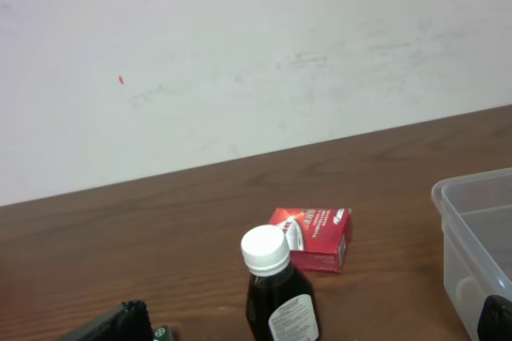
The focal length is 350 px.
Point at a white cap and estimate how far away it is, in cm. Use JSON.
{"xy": [264, 242], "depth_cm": 22.1}
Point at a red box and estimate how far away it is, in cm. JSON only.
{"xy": [316, 228], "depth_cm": 35.0}
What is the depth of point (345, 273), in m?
0.338
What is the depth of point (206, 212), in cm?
47.6
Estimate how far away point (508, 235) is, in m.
0.290
